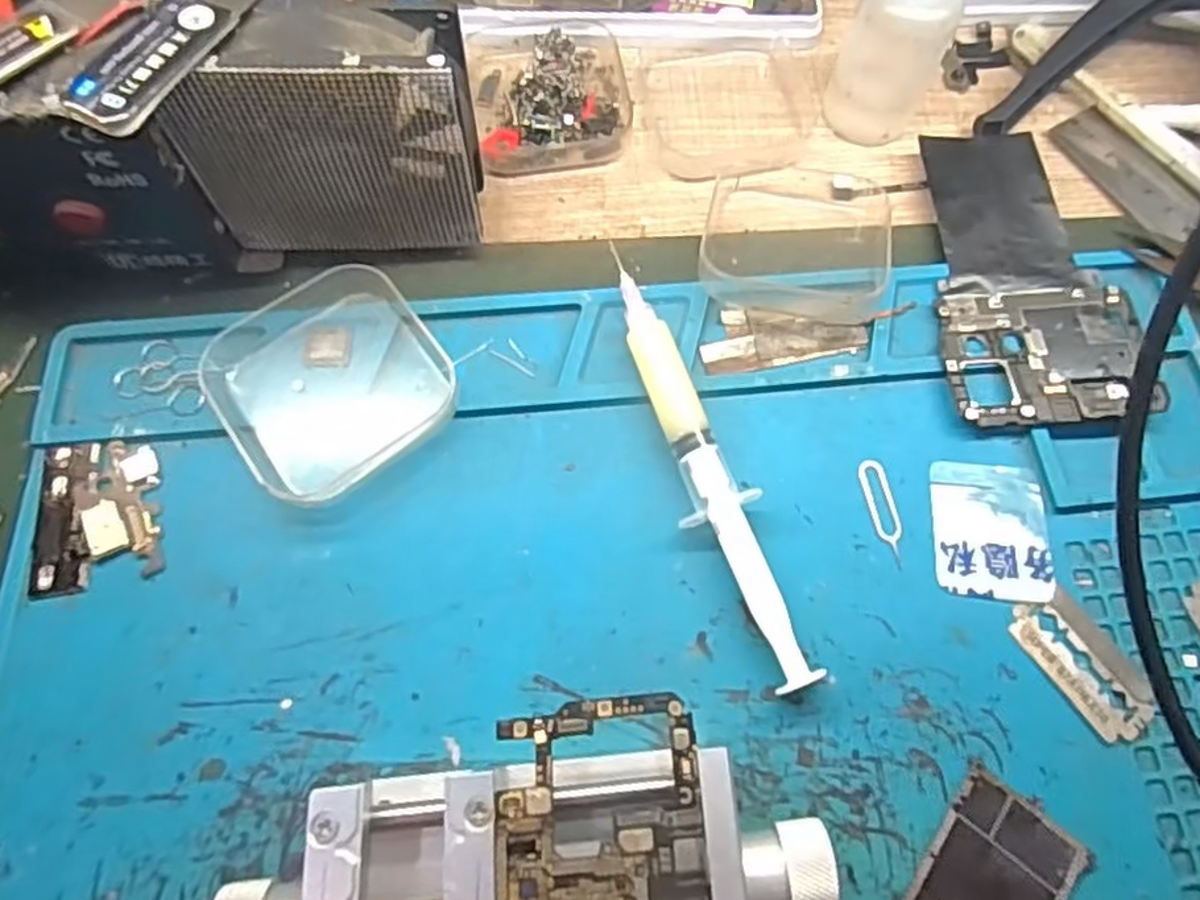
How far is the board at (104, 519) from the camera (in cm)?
23.4
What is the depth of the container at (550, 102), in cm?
30.7
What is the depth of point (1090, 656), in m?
0.225
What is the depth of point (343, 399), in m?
0.241
